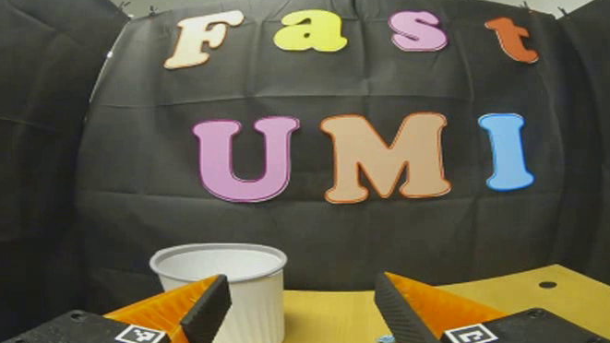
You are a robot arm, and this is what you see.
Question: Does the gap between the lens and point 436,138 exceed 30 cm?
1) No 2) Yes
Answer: 2

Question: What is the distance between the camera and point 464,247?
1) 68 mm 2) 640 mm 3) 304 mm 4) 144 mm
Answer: 2

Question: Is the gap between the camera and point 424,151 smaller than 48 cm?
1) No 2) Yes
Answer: 1

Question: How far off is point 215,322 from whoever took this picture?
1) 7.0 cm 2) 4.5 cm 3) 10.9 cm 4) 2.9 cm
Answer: 3

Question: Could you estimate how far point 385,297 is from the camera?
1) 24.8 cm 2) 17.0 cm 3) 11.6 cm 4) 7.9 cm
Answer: 3

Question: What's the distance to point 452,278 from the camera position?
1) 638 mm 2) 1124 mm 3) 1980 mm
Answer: 1

